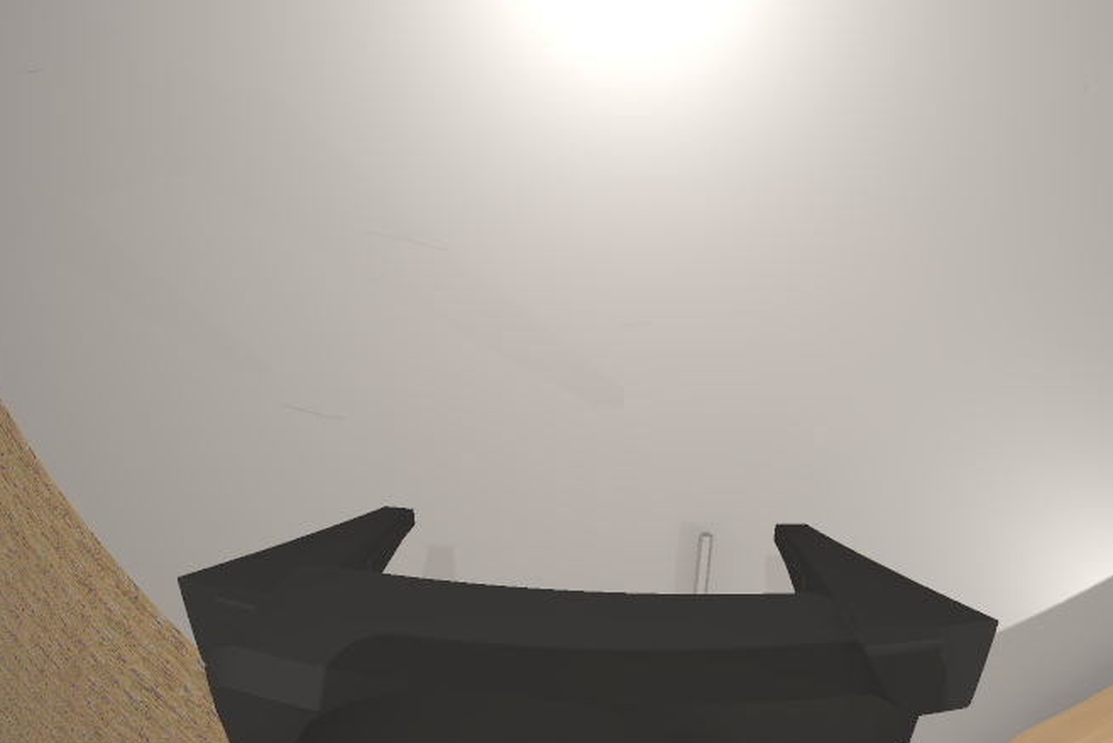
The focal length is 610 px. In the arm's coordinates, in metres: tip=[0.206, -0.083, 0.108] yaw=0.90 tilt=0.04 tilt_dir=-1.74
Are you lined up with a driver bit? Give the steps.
Driver bit: at (702, 564)
Going straight down, the gripper lands at: (601, 487)
Gap right in the image ≈ 0.031 m
Gap up in the image ≈ -0.021 m
Image right, in the arm's axes = (cos(yaw), sin(yaw)) = (cos(0.90), sin(0.90)) = (0.622, 0.783)
Image up, in the arm's axes = (-sin(yaw), cos(yaw)) = (-0.783, 0.622)
Move = gap right * image right + gap up * image up = 0.031 * (0.622, 0.783) + (-0.021) * (-0.783, 0.622) = (0.036, 0.011) m
New position = tip + move = (0.206, -0.083) + (0.036, 0.011) = (0.242, -0.072) m
Distance to move = sqrt(0.036^2 + 0.011^2) = 0.038 m
Lined up (within 0.02 m)? 0.038 >= 0.02, so no
